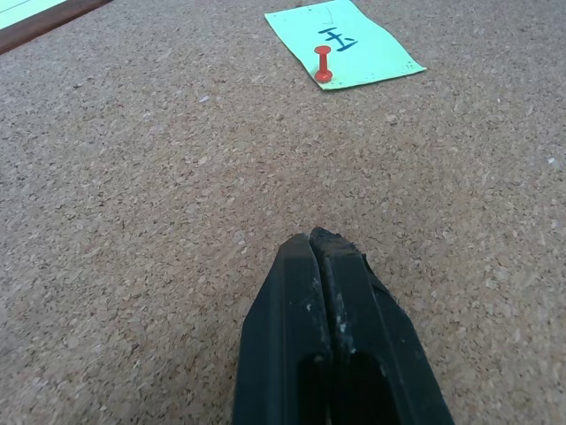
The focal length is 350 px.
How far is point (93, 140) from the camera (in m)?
0.13
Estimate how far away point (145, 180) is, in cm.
12.0
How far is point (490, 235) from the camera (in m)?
0.11
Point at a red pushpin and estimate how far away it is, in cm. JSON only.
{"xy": [323, 75], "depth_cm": 14.9}
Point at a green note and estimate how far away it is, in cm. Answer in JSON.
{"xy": [366, 55], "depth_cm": 16.2}
